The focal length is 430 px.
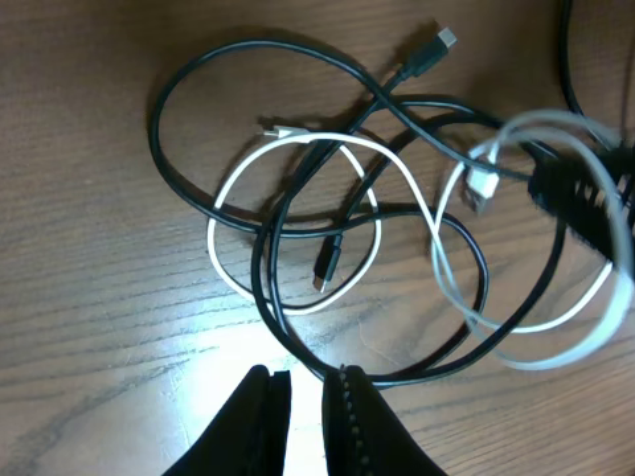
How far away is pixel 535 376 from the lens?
28.1 centimetres

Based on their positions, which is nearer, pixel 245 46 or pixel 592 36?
pixel 245 46

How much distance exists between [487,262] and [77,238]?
0.727 ft

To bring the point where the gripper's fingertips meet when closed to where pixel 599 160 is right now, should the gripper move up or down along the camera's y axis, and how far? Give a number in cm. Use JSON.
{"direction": "up", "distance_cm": 6.2}

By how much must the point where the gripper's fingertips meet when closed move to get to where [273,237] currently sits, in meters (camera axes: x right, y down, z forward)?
(-0.019, -0.034, 0.115)

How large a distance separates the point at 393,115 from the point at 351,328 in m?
0.118

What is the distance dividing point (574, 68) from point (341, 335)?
0.672ft

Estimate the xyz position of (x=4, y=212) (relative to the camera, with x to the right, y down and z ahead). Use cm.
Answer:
(-13.9, -1.1, 18.6)

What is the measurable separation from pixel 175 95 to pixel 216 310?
0.106 meters

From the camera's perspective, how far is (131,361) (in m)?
0.212

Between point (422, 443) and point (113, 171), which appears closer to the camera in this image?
point (113, 171)

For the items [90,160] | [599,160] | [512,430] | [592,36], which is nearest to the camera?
[599,160]

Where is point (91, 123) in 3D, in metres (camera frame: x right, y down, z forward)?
(-0.101, -0.051, 0.190)

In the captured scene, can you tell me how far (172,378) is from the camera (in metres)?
0.219

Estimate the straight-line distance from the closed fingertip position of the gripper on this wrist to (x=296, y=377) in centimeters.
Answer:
14.9

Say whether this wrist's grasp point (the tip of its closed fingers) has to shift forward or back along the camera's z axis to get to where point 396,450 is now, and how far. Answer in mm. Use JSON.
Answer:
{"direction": "back", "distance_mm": 35}

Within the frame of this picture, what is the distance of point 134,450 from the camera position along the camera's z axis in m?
0.220

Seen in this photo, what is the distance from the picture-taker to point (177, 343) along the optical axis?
0.217m

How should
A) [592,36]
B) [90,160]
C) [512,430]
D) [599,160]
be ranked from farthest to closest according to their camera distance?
[512,430] → [592,36] → [90,160] → [599,160]

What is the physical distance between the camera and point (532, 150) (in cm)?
25.2

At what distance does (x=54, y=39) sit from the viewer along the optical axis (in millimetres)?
181

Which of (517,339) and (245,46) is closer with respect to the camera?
(245,46)

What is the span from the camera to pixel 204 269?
0.703 feet

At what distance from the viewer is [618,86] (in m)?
0.261

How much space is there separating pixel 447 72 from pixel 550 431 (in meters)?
0.246

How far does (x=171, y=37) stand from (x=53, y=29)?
4.9cm

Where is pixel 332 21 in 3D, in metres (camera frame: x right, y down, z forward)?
(0.007, -0.106, 0.210)
